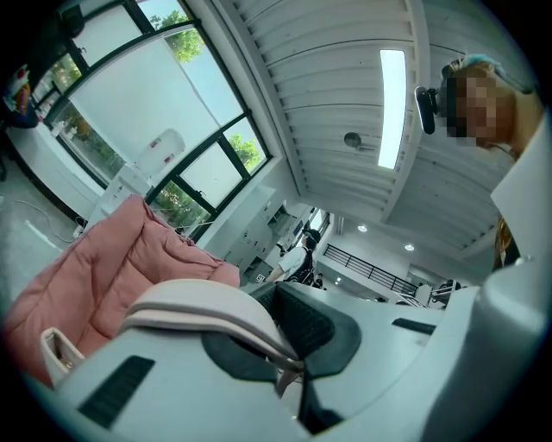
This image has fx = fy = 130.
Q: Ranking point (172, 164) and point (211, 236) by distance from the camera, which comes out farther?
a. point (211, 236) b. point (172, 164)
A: a. point (211, 236)
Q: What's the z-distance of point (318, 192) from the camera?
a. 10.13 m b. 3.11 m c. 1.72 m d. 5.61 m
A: b. 3.11 m
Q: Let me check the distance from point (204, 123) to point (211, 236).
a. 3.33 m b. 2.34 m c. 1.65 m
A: c. 1.65 m
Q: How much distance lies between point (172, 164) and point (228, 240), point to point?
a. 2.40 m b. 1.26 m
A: b. 1.26 m
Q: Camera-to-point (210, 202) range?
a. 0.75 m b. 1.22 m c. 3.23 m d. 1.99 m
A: d. 1.99 m
